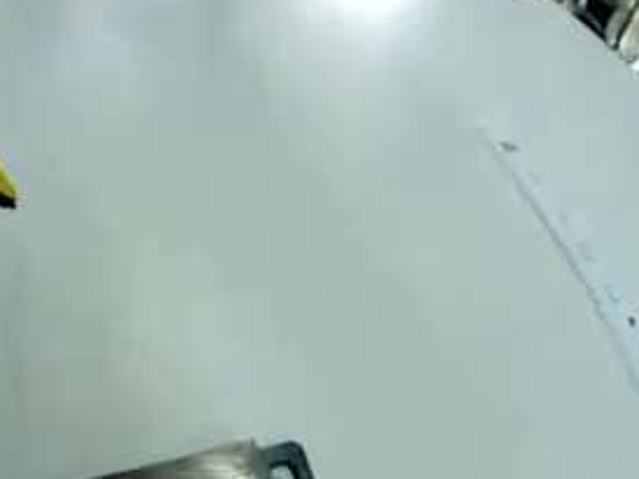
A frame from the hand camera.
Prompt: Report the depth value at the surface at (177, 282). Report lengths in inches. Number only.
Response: 11.3

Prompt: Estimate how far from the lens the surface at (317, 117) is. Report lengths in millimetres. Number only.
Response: 421

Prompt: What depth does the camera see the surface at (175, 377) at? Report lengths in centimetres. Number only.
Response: 24.9

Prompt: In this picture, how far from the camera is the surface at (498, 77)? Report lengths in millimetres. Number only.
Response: 567

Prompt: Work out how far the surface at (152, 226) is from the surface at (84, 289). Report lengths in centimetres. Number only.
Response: 6.3

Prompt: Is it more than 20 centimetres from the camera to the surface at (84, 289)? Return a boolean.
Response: true

